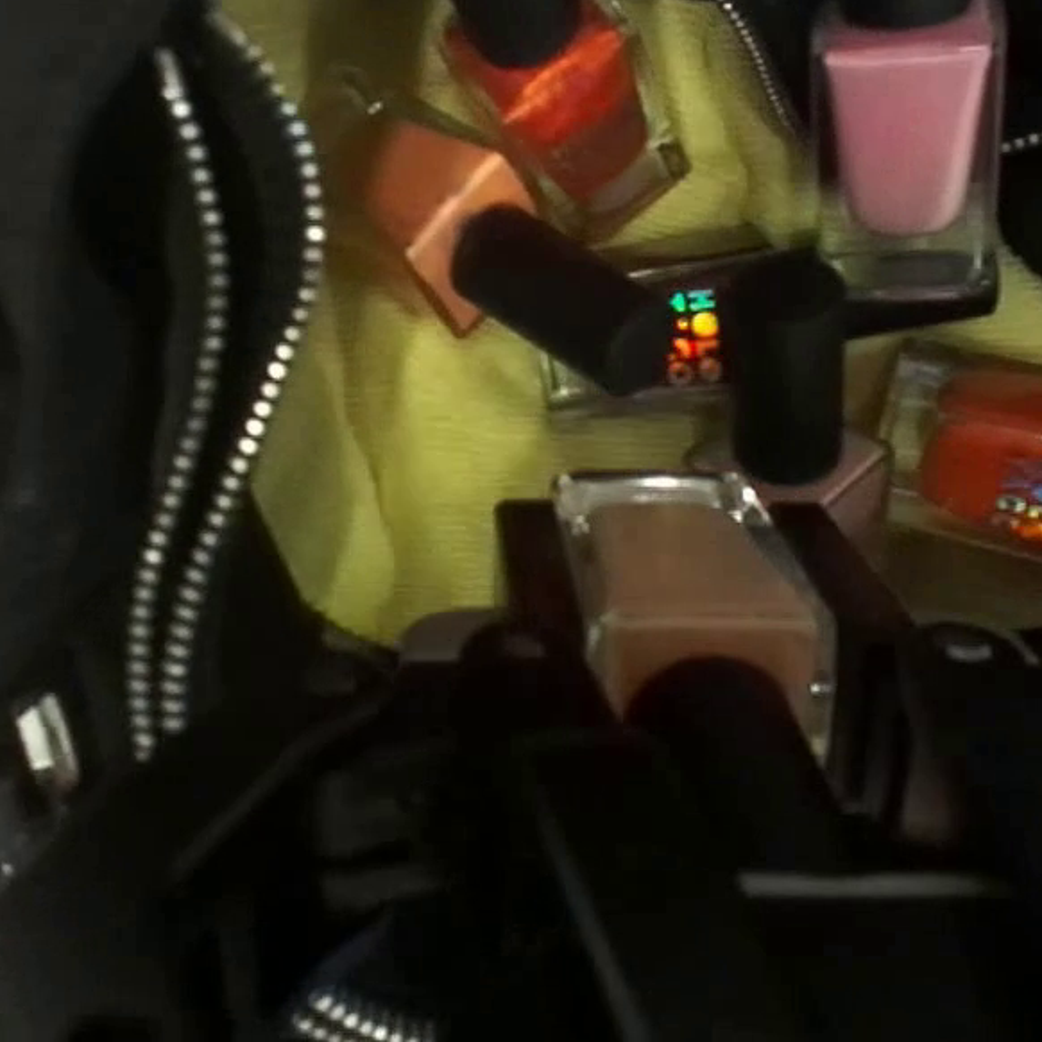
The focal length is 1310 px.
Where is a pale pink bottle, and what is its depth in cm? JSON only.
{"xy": [912, 27], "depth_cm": 19.0}
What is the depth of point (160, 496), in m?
0.13
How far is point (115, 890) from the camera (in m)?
0.10
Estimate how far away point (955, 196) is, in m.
0.20
